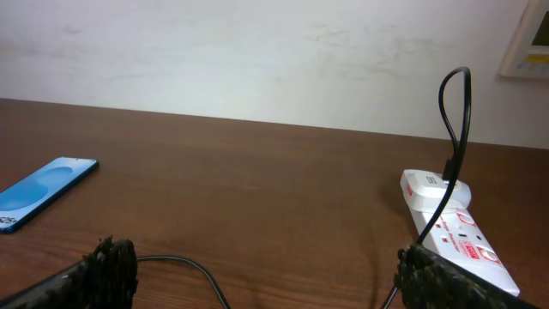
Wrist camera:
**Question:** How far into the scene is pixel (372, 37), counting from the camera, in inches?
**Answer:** I'd say 20.7 inches.

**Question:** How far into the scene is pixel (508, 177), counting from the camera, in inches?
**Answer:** I'd say 18.5 inches.

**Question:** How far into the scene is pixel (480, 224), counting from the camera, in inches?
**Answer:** I'd say 14.4 inches.

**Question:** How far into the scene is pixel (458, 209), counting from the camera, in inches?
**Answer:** I'd say 13.5 inches.

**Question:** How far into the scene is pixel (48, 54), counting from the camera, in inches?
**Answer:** I'd say 25.1 inches.

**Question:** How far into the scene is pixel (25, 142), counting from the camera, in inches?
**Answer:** I'd say 20.3 inches.

